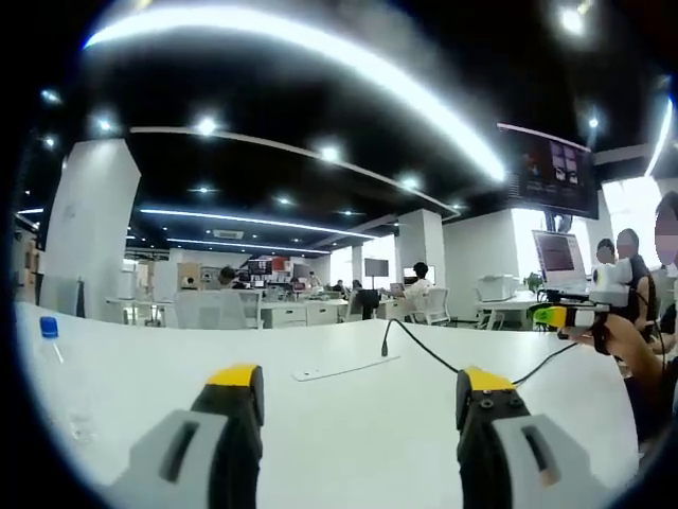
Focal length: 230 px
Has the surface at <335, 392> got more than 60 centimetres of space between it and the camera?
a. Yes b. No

b

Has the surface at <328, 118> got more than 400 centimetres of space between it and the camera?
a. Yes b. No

b

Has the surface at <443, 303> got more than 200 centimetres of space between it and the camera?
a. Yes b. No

a

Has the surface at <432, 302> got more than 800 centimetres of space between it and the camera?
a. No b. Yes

a

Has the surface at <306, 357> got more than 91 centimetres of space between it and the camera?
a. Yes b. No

b

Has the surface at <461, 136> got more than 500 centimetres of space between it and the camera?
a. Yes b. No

b

